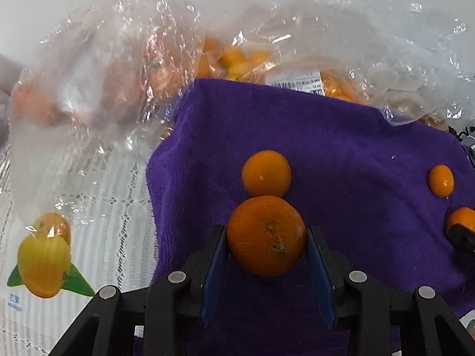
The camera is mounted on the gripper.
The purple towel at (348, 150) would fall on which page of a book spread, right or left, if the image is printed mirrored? left
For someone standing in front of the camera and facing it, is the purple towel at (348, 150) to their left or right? left
